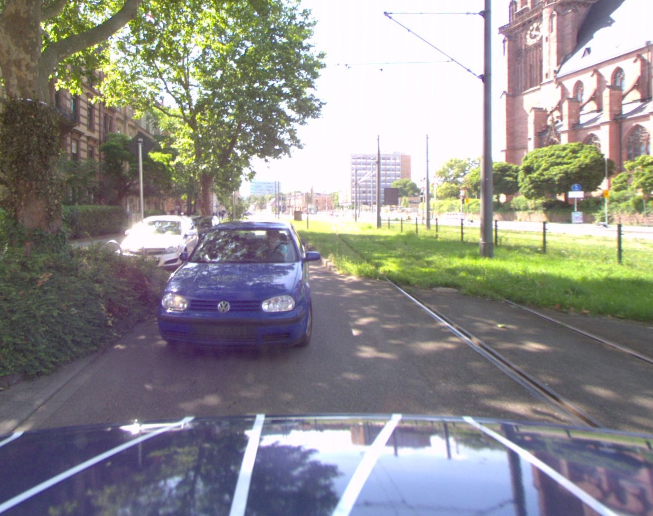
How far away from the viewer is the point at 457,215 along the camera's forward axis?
64734mm

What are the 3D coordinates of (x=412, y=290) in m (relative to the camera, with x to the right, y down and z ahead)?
(1.59, 0.60, 8.54)

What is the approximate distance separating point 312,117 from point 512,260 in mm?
14180

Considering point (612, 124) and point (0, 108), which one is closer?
point (0, 108)

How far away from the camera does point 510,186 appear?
2085 inches

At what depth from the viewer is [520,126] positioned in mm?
71287

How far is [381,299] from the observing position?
7.86 metres

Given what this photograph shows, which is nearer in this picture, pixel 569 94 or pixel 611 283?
pixel 611 283

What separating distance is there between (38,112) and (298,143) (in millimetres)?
19721

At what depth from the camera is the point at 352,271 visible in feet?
35.8

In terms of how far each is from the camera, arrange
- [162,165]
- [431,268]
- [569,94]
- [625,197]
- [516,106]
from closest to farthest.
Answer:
[431,268] < [162,165] < [625,197] < [569,94] < [516,106]

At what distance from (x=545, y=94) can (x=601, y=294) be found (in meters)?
67.9

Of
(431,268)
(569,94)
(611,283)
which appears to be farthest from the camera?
(569,94)

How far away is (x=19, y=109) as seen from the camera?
16.2ft

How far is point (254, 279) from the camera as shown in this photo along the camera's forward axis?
4.70 metres

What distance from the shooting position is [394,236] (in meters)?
24.8

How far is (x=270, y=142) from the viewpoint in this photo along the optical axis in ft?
72.8

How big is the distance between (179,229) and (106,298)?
661 cm

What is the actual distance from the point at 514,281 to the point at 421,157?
85.6ft

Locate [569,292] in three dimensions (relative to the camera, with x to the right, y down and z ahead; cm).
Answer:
(385, 50, 746)

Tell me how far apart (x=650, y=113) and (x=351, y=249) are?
48.8 meters

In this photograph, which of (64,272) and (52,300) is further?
(64,272)

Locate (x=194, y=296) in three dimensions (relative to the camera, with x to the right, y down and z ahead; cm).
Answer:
(-146, 42, 426)
